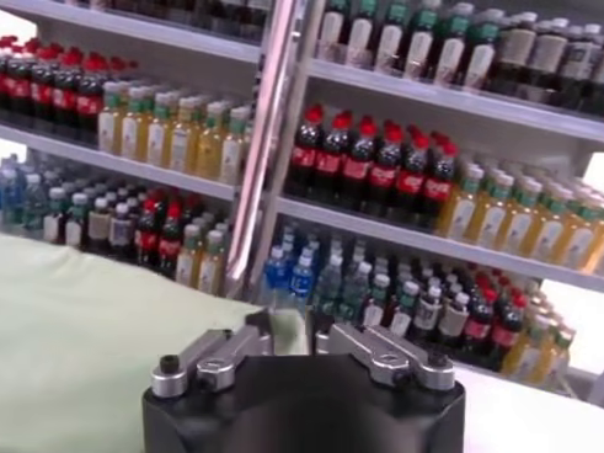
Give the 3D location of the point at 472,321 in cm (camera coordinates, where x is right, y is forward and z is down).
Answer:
(45.6, 111.1, 25.5)

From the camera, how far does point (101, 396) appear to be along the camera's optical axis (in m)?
0.254

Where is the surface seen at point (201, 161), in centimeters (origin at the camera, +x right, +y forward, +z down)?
(-27.6, 110.1, -17.6)

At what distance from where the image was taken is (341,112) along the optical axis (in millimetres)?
1222

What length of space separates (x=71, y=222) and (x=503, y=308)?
1244 millimetres

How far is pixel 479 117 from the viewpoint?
4.265 ft

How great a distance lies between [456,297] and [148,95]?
1002 millimetres

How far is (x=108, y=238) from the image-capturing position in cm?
117.6

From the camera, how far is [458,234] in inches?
42.34

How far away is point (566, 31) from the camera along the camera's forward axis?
0.965m

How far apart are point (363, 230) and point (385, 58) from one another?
1.402ft

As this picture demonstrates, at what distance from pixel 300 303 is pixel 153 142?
605mm

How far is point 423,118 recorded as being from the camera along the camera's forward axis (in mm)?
1314

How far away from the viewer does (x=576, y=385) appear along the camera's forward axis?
1742 millimetres

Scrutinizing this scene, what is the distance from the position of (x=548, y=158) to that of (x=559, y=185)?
0.281 metres

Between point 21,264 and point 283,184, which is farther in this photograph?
point 283,184

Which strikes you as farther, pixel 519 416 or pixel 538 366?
pixel 538 366

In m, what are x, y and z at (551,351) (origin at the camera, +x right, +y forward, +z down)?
(0.658, 1.104, 0.330)

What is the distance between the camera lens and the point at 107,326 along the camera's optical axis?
0.319 meters

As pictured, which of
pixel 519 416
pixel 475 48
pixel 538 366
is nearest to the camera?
pixel 519 416

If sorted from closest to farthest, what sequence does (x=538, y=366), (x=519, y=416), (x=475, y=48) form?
(x=519, y=416) → (x=475, y=48) → (x=538, y=366)

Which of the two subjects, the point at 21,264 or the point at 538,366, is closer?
the point at 21,264

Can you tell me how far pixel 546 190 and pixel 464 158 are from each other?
216 millimetres
